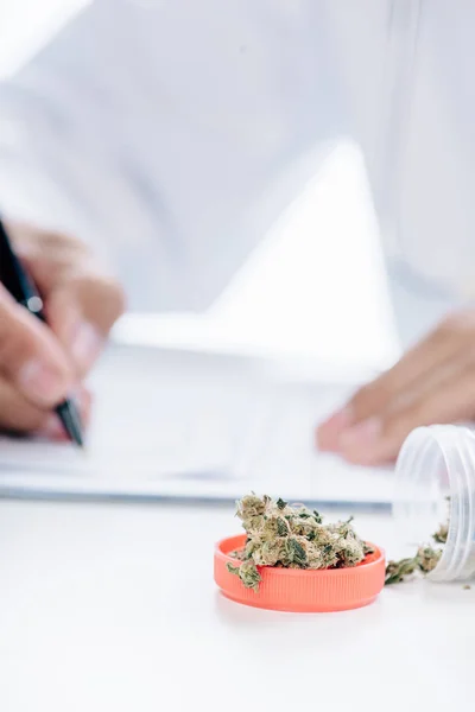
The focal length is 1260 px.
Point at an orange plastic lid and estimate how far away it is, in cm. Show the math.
Position in the image: (302, 583)
Opposite edges: (215, 578), (381, 587)
Size in the image = sqrt((381 - 215)^2 + (587 - 578)^2) = 166 px
Physical size: about 4.7 cm
Depth = focal length * physical size / size in the image = 1260 * 4.7 / 166 = 35.7 cm
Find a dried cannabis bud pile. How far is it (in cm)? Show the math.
Position in the image: (291, 539)
Opposite edges: (247, 535), (372, 550)
Size in the image = sqrt((372 - 247)^2 + (550 - 535)^2) = 126 px
Physical size: about 3.5 cm
Depth = focal length * physical size / size in the image = 1260 * 3.5 / 126 = 35.0 cm
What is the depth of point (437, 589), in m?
0.383
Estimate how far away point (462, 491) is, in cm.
37.3
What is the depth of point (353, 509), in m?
0.494
